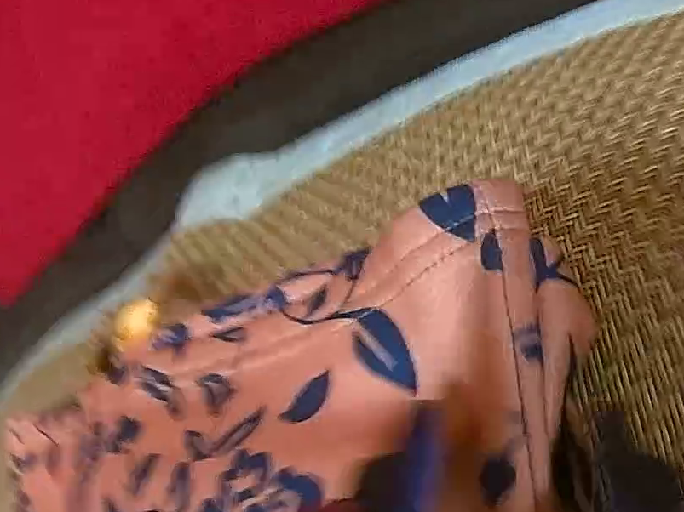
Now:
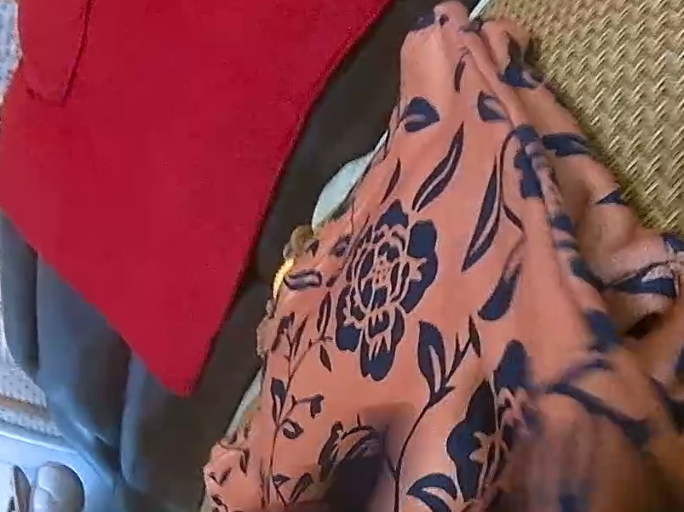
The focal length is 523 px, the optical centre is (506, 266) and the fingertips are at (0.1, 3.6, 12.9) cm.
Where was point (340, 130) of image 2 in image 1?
[244, 112]
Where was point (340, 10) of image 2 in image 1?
out of view
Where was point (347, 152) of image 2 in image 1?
[245, 141]
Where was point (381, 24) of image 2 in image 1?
[342, 28]
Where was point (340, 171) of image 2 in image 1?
[229, 159]
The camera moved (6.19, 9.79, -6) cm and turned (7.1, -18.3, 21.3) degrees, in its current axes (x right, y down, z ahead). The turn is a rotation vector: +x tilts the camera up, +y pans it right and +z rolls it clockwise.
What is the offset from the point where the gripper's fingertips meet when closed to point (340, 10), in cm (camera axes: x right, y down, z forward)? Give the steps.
In image 1: out of view, so can't triangulate
Depth by eye ≈ 27.3 cm
Right of the camera ≈ -9.9 cm
Down from the camera ≈ -15.2 cm
Offset = (right, down, depth) - fingertips = (-9.9, -15.2, 27.3) - (0.1, 3.6, 12.9) = (-10.0, -18.8, 14.4) cm
Between the fingers? no
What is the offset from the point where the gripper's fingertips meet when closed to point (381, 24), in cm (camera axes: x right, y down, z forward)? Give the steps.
In image 1: (342, 28)
Lens distortion: too large to triangulate
Depth by eye ≈ 27.8 cm
Right of the camera ≈ -7.4 cm
Down from the camera ≈ -14.3 cm
Offset = (right, down, depth) - fingertips = (-7.4, -14.3, 27.8) - (0.1, 3.6, 12.9) = (-7.5, -17.9, 14.9) cm
Between the fingers? no
